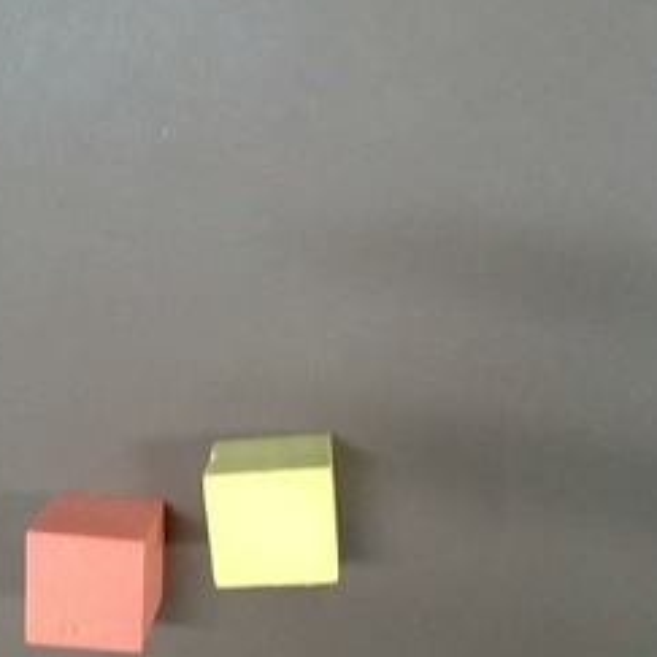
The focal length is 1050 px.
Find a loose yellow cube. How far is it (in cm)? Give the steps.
Pixel: (269, 509)
Opposite edges: (265, 435), (275, 586)
Apparent size = √((275 − 265)² + (586 − 435)²) = 151 px
True size ≈ 7.9 cm
Distance = focal length × true size / apparent size = 1050 × 7.9 / 151 = 54.9 cm
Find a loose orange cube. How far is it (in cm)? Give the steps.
Pixel: (93, 574)
Opposite edges: (95, 496), (95, 650)
Apparent size = 650 − 496 = 154 px
True size ≈ 8.0 cm
Distance = focal length × true size / apparent size = 1050 × 8.0 / 154 = 54.5 cm
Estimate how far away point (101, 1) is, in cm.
52.5
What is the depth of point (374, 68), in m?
0.525
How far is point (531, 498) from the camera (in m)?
0.563
